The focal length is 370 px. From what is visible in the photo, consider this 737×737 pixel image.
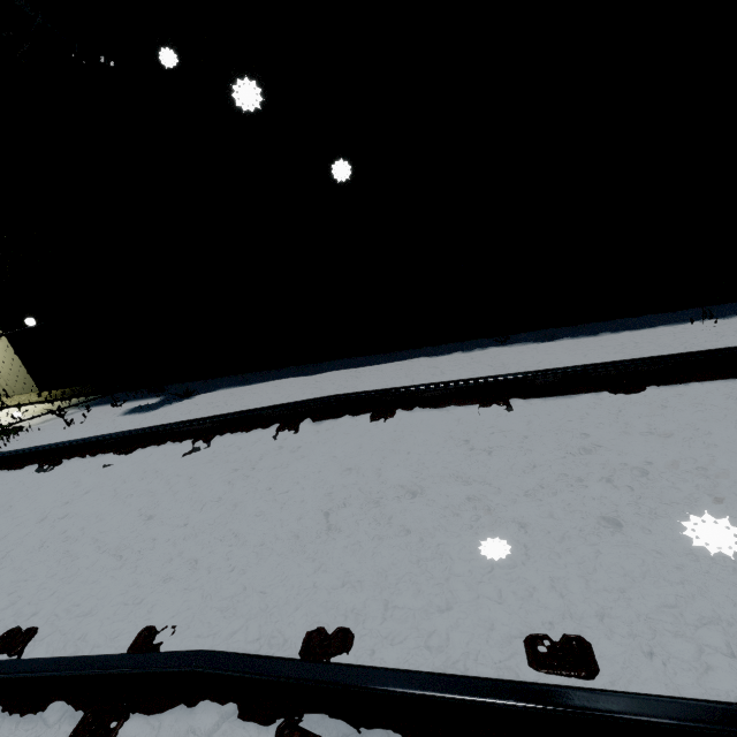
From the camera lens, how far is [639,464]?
1961mm

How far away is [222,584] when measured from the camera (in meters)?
1.84

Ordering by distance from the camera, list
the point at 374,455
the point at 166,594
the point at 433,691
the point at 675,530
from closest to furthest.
the point at 433,691
the point at 675,530
the point at 166,594
the point at 374,455

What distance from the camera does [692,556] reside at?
1447mm

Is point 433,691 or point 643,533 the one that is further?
point 643,533

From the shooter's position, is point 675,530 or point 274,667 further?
point 675,530

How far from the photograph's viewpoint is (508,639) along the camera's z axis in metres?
1.33

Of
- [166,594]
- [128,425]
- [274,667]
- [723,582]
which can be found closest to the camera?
[274,667]

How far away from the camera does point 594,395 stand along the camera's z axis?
2.65 m

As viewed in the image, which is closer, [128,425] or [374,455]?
[374,455]

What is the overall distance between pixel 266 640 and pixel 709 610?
5.42 ft

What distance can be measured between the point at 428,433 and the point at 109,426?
12.7 ft

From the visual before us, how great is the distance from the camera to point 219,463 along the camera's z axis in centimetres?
298

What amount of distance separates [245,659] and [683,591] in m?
1.62

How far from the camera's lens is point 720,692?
1.08m

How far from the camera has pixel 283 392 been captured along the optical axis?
4172mm

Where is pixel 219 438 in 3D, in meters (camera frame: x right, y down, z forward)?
(-1.37, 0.64, 3.39)

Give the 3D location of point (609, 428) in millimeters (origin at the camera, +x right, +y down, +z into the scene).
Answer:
(1501, 376, 2293)

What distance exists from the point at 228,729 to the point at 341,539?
83cm

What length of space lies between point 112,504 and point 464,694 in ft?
9.21

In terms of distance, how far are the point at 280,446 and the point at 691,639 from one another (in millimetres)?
2539

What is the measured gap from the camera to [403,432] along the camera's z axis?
2.78m

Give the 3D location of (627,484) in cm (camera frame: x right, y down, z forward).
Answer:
(133, 59, 189)
